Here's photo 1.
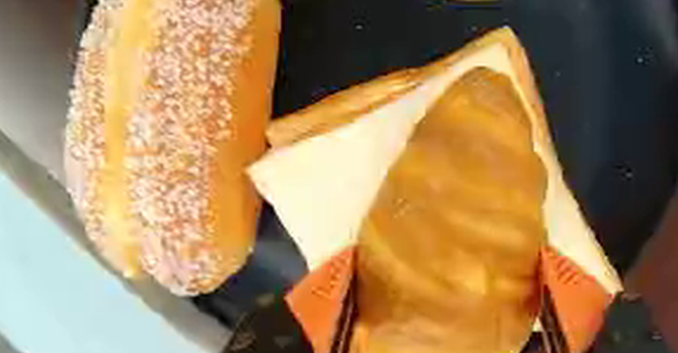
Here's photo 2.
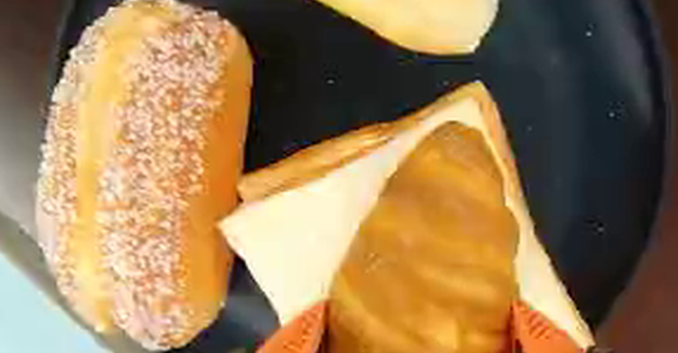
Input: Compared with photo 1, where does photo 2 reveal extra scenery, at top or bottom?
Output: top
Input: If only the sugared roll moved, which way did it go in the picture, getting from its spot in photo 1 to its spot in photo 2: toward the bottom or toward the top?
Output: toward the bottom
